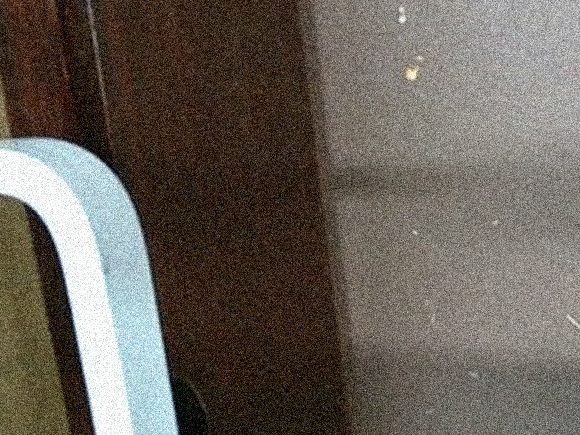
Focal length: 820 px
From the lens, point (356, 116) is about 27.5cm away.
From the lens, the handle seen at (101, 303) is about 13.5cm away.
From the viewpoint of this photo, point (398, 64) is 26.4cm away.
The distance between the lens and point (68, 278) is 13.7cm.
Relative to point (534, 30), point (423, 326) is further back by 4.2cm.
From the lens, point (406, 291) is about 28.3cm away.
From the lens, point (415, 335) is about 28.6cm away.
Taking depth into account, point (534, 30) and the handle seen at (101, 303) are 16.6cm apart.
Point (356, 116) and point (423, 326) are 7.7cm apart.
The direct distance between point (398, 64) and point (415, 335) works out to 9.5cm.
